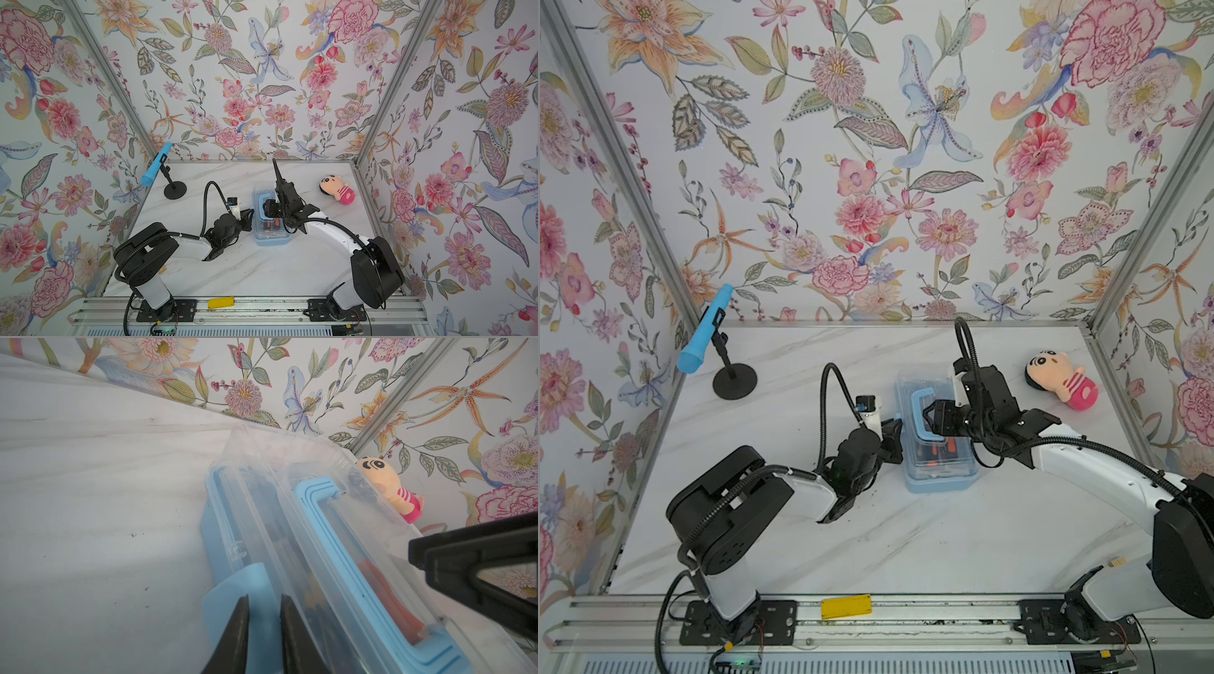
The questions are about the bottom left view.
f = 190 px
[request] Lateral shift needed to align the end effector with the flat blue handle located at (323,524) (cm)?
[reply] right 4 cm
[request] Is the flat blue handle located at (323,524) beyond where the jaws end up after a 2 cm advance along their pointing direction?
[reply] yes
